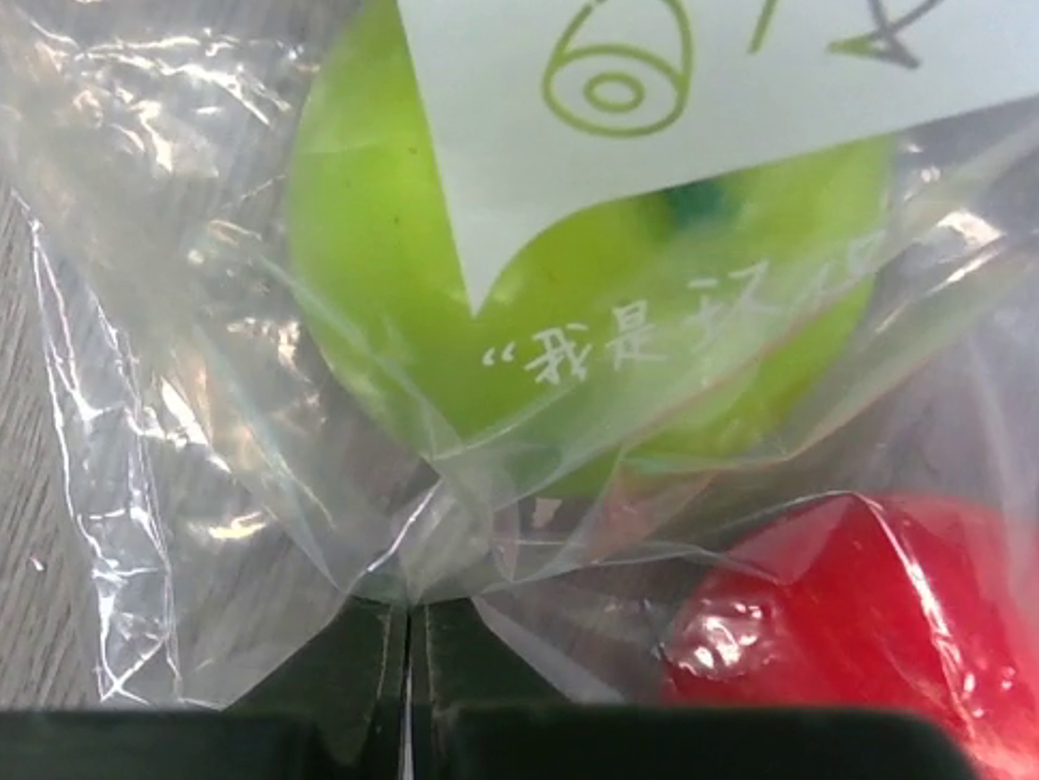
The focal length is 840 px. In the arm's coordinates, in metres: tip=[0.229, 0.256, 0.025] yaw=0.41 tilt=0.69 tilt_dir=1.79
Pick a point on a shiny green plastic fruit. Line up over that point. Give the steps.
Shiny green plastic fruit: pixel (605, 311)
Going straight down, the gripper lands at: (400, 553)
Error right in the image ≈ 0.023 m
Error up in the image ≈ 0.046 m
Image right, in the arm's axes = (cos(yaw), sin(yaw)) = (cos(0.41), sin(0.41)) = (0.917, 0.399)
Image up, in the arm's axes = (-sin(yaw), cos(yaw)) = (-0.399, 0.917)
Move = error right * image right + error up * image up = 0.023 * (0.917, 0.399) + 0.046 * (-0.399, 0.917) = (0.003, 0.051) m
Goal = tip + move = (0.229, 0.256) + (0.003, 0.051) = (0.232, 0.307) m
Distance to move = sqrt(0.003^2 + 0.051^2) = 0.051 m
Lined up to begin with (within 0.02 m)? 0.051 >= 0.02, so no
